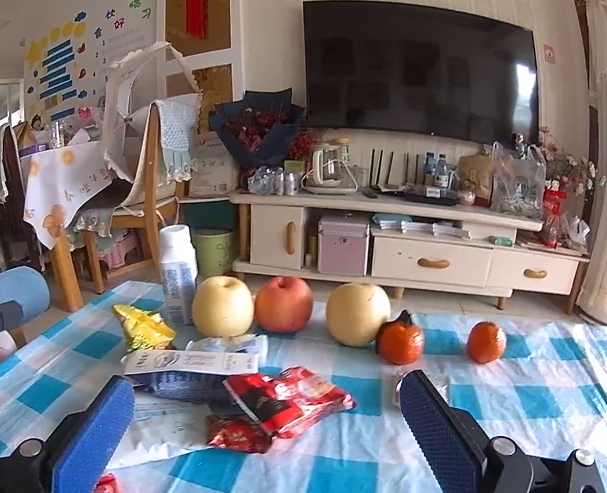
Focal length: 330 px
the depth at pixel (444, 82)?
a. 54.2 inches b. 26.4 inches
a
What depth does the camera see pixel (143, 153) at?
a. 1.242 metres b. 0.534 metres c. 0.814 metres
a
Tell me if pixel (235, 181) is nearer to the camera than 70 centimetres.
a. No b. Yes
a
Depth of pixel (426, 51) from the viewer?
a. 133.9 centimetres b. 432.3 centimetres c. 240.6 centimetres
a
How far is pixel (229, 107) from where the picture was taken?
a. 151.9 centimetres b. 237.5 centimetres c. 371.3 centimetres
a
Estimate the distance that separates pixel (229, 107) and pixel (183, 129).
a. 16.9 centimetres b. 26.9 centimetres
b
